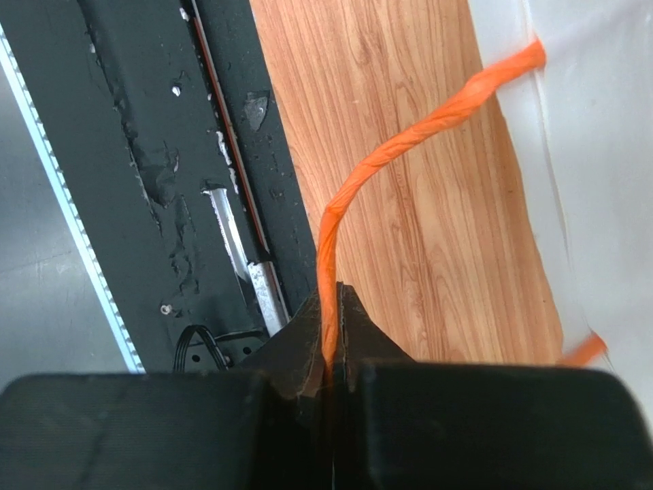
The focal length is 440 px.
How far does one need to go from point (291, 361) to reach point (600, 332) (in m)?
0.254

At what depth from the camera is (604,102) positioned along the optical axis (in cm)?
22.6

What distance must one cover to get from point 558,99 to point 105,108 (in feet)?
0.881

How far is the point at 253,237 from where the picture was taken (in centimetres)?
29.7

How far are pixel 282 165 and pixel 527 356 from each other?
0.207 meters

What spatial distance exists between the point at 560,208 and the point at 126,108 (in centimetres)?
27.0

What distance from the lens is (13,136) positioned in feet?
0.970

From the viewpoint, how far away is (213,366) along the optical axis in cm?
31.9

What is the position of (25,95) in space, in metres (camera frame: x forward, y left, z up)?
(0.286, 0.196, 0.097)

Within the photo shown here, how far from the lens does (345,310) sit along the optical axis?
0.114m

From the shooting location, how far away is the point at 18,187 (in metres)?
0.306

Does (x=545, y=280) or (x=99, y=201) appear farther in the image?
(x=99, y=201)

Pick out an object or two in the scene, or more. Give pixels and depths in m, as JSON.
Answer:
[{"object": "black rail", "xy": [158, 153], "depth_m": 0.285}]

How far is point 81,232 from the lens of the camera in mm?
310

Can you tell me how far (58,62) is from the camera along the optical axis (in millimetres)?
274

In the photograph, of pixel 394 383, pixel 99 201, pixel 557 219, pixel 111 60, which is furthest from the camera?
pixel 99 201

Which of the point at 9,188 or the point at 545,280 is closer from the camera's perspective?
the point at 545,280

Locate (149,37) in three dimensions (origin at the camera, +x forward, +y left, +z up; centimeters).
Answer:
(26.5, 10.7, 12.6)
